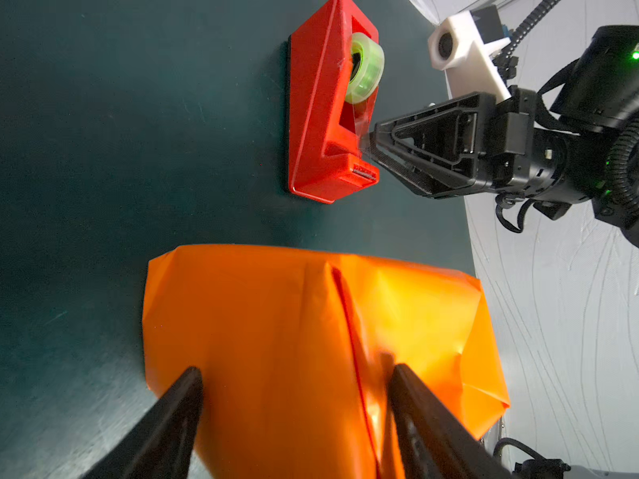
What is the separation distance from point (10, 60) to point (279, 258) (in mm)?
167

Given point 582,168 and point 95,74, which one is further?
point 582,168

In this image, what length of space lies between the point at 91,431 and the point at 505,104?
0.314 m

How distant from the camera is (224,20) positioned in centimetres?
20.9

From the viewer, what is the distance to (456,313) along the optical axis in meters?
0.130

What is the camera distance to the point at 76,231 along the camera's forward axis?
0.131 metres

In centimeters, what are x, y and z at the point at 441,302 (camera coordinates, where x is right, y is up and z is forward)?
(5.1, -2.5, 12.0)

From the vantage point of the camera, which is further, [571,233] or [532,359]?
[532,359]

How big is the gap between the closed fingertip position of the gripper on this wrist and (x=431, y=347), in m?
0.057

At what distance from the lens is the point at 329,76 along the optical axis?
0.723 feet

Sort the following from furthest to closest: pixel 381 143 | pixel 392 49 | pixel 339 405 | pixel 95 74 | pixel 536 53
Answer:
pixel 536 53, pixel 392 49, pixel 381 143, pixel 95 74, pixel 339 405

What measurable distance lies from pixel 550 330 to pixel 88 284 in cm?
79.3

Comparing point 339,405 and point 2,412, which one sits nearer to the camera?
point 339,405

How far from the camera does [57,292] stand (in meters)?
0.124

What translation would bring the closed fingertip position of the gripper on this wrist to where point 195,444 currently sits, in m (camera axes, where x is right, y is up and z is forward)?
(-0.036, -0.022, 0.001)

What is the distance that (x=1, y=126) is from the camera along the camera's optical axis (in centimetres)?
11.3

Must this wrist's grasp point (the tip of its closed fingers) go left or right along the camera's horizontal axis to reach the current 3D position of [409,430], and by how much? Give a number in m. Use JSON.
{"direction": "right", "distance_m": 0.036}

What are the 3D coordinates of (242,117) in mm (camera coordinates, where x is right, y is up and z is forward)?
(-64, 94, 214)

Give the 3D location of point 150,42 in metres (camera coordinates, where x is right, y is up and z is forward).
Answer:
(-0.113, 0.123, 0.166)

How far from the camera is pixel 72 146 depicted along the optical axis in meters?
0.132

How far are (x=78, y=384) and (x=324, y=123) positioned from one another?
22.3 centimetres

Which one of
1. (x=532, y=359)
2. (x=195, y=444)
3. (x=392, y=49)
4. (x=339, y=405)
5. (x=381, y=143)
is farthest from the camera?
(x=532, y=359)

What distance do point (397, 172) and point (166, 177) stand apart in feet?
0.553

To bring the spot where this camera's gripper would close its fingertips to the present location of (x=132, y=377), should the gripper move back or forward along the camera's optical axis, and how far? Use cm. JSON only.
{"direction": "forward", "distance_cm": 5.1}

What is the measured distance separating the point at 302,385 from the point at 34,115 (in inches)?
6.96

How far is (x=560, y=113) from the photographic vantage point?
227 millimetres

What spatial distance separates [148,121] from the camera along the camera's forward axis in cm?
16.1
